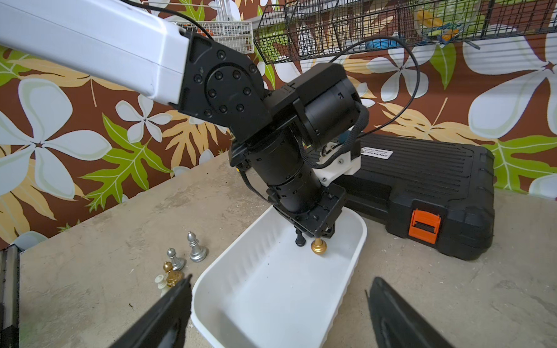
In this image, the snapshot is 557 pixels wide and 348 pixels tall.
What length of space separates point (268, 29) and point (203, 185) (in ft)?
1.59

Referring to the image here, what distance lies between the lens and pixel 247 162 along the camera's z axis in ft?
0.72

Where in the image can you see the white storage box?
[273, 294]

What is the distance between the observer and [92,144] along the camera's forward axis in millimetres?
556

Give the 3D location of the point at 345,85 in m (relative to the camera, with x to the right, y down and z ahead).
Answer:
(0.065, -0.080, 0.202)

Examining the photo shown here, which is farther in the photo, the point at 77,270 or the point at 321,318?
the point at 77,270

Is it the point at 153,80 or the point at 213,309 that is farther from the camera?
the point at 213,309

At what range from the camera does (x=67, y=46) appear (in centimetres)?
14.3

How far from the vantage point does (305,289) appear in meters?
0.31

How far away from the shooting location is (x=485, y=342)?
233 millimetres

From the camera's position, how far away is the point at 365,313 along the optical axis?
0.896 ft

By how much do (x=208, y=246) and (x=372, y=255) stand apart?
0.976 feet

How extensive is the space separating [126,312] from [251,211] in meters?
0.26

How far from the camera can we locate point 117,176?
616 mm

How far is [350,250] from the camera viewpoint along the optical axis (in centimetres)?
35.1

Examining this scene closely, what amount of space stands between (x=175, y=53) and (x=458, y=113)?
57.0 cm

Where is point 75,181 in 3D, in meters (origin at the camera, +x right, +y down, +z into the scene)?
(-0.529, 0.019, 0.547)

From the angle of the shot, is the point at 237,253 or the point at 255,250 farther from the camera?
the point at 255,250
